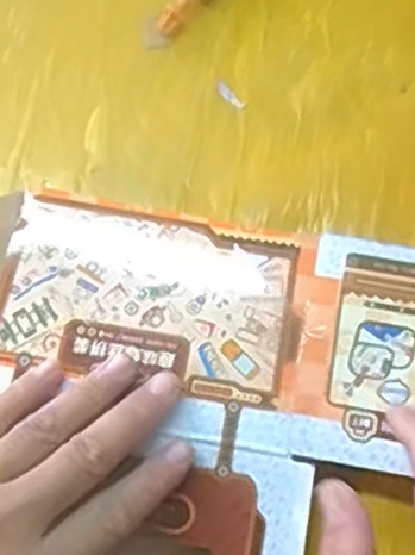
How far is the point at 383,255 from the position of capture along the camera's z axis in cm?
40.5

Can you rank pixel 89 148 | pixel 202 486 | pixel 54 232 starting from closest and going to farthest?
pixel 202 486, pixel 54 232, pixel 89 148

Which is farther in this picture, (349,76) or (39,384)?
(349,76)

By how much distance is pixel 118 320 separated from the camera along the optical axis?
0.39 metres

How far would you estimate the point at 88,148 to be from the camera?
1.489 ft

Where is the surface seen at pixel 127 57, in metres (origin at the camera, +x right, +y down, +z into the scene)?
(-0.050, -0.137, 0.477)

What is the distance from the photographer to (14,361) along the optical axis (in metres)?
0.39

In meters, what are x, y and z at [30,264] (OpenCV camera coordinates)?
(-0.090, -0.007, 0.402)

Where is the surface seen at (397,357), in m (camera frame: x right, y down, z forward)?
(0.095, 0.040, 0.386)

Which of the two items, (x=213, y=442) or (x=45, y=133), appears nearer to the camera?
(x=213, y=442)

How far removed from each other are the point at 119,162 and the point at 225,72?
3.53 inches

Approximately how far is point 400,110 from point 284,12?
102mm

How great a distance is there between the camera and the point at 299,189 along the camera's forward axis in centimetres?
44.5

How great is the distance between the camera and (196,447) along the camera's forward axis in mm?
372

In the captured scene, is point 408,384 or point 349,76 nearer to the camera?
point 408,384

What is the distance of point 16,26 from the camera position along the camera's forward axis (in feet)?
1.60

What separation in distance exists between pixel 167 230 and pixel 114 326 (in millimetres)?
58

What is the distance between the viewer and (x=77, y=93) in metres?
0.47

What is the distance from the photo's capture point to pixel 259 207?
0.44 m

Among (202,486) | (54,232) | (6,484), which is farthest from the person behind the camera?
(54,232)

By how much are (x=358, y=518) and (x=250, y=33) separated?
0.31 meters

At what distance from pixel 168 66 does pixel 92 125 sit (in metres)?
0.06

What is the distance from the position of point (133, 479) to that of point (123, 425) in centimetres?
2.4
